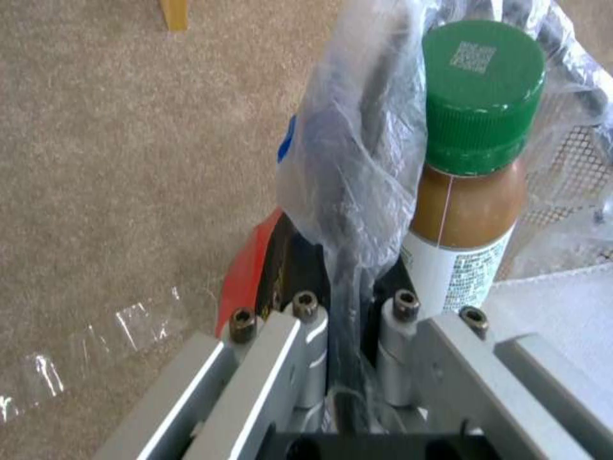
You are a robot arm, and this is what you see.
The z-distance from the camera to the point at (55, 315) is 36.9 cm.
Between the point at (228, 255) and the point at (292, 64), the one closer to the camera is the point at (228, 255).
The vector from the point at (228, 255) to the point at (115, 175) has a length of 16.7 cm.
